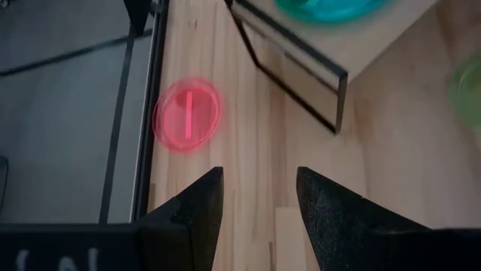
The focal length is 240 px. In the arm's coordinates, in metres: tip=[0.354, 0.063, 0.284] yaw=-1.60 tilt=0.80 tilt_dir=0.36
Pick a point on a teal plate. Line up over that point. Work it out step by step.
Teal plate: at (310, 10)
Spot straight below the gripper: (321, 217)
Error right in the image ≈ 0.028 m (measured in the arm's xy plane; from this camera angle, the point appears left of the landing spot)
Error up in the image ≈ 0.224 m
Image right, in the arm's axes = (cos(yaw), sin(yaw)) = (cos(-1.60), sin(-1.60)) = (-0.029, -1.000)
Image up, in the arm's axes = (-sin(yaw), cos(yaw)) = (1.000, -0.029)
Move = error right × image right + error up × image up = 0.028 × (-0.029, -1.000) + 0.224 × (1.000, -0.029) = (0.223, -0.034) m
Goal = tip + move = (0.354, 0.063) + (0.223, -0.034) = (0.577, 0.029) m
Length of the move = √(0.223² + (-0.034)²) = 0.226 m
Lined up already (within 0.02 m)? 0.226 ≥ 0.02, so no
